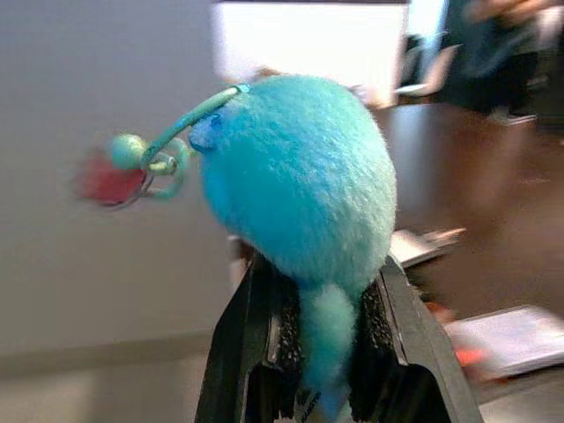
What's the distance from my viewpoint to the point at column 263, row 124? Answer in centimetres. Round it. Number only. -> 7
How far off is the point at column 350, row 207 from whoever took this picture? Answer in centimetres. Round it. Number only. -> 7
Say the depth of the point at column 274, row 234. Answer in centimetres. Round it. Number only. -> 7
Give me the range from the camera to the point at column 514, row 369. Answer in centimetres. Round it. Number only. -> 25
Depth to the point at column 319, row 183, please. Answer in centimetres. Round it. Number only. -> 7
